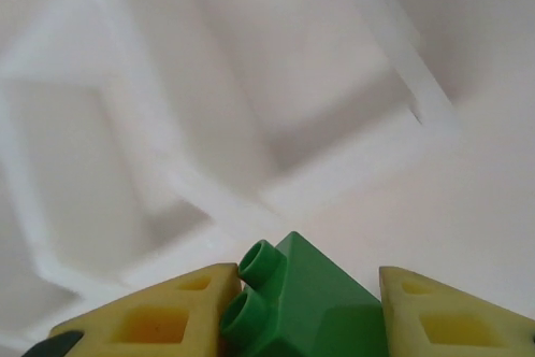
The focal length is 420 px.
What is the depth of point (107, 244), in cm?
28.0
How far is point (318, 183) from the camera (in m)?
0.211
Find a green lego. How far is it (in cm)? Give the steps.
Location: (304, 310)
Opposite edges: (225, 313), (381, 313)
Size in pixels = 381 − 225 = 156 px
Physical size ≈ 2.7 cm
Depth = focal length × physical size / size in pixels = 420 × 2.7 / 156 = 7.3 cm
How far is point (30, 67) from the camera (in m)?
0.279
